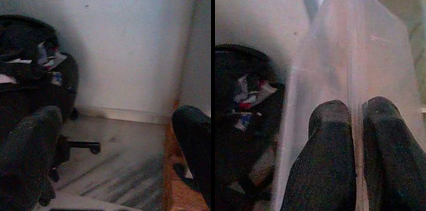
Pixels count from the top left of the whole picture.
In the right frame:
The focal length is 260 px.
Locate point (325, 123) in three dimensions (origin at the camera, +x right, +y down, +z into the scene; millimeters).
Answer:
(1, 5, 76)

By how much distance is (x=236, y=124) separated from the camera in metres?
0.760

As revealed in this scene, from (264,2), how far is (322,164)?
0.861 meters

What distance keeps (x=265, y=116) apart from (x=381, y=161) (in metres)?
0.794

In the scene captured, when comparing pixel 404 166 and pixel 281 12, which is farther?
pixel 281 12

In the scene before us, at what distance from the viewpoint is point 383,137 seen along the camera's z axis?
70 mm

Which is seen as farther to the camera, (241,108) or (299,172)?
(241,108)

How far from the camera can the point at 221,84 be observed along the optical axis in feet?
2.727

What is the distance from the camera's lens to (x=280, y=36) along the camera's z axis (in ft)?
2.894

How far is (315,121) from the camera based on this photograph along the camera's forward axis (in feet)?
0.267

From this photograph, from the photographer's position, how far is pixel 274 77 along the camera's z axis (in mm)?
1014

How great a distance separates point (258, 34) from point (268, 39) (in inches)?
1.82

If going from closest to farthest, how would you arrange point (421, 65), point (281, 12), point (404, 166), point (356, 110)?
point (404, 166)
point (356, 110)
point (421, 65)
point (281, 12)

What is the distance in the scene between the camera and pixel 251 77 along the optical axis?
0.902 m

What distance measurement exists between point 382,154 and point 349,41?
0.187ft

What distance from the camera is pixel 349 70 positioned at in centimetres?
10.3

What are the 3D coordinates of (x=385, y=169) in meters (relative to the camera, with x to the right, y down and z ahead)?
(0.016, 0.016, 0.063)
